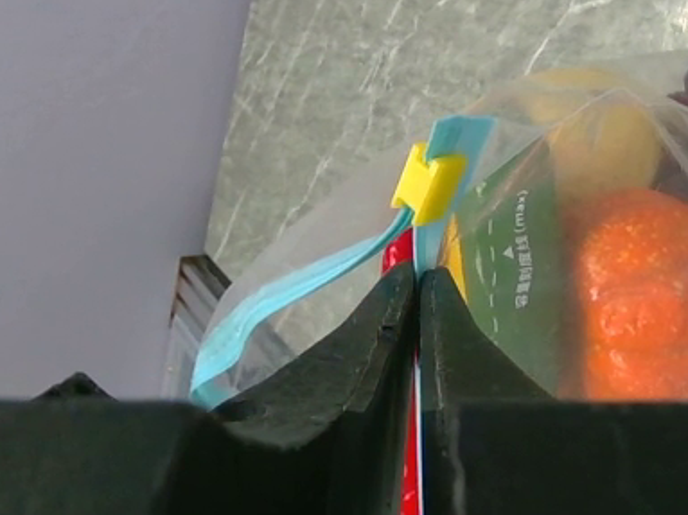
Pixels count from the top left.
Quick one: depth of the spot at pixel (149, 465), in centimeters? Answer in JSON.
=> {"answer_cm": 4.0}
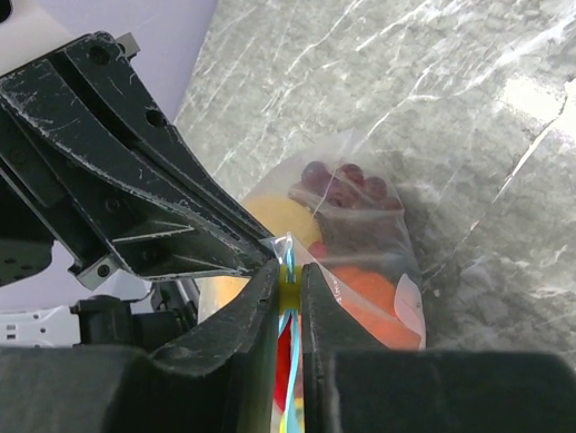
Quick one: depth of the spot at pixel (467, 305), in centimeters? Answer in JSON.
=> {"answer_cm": 29.7}
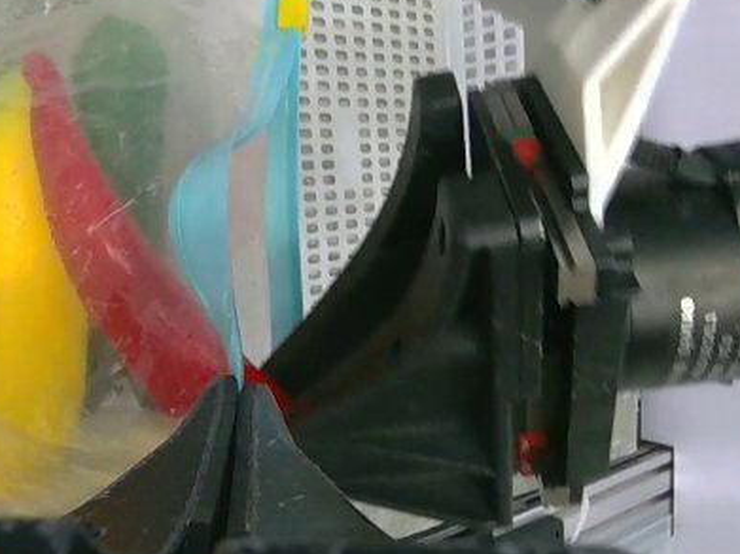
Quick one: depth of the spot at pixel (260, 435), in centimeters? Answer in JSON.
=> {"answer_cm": 10.8}
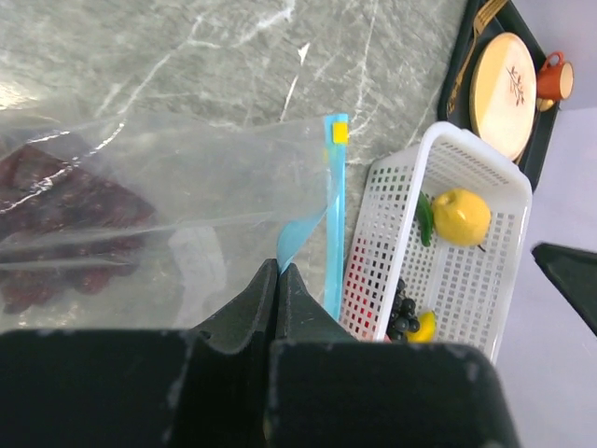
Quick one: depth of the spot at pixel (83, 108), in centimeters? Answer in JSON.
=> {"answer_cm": 27.4}
